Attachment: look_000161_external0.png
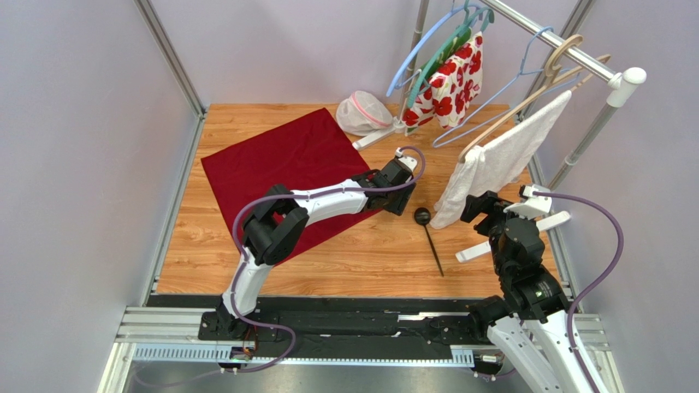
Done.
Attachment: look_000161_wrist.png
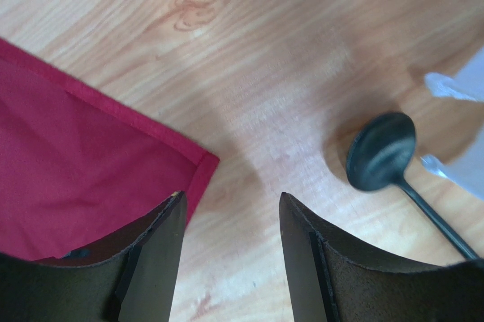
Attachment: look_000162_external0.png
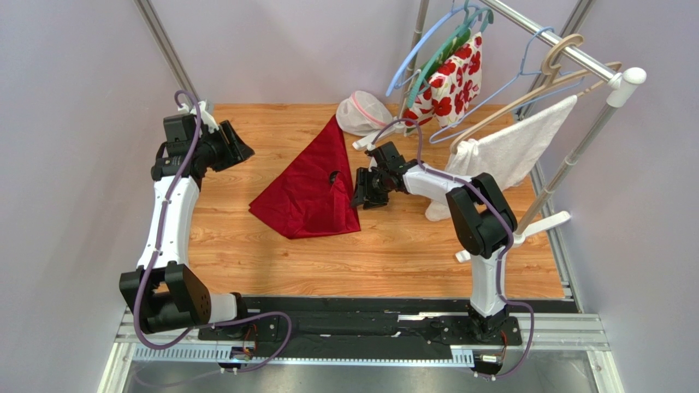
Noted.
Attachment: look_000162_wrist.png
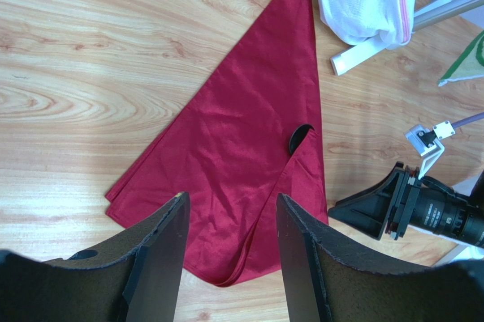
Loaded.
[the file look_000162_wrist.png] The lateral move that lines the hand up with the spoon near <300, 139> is 10.2 cm to the right.
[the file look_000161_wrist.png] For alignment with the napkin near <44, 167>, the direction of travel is left.
